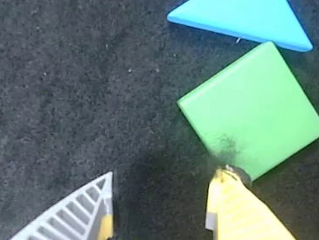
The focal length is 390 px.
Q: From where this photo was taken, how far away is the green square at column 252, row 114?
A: Around 12.8 cm.
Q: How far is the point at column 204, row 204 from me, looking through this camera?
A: Close to 13.4 cm.
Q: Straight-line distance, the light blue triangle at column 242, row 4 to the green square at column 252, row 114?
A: Looks like 3.5 cm.
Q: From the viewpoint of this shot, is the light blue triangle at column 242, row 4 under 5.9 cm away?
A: Nope
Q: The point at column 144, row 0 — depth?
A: Around 13.0 cm.
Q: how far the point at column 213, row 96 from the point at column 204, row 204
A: About 3.7 cm apart.
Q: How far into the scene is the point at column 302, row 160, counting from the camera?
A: Its depth is about 13.7 cm.
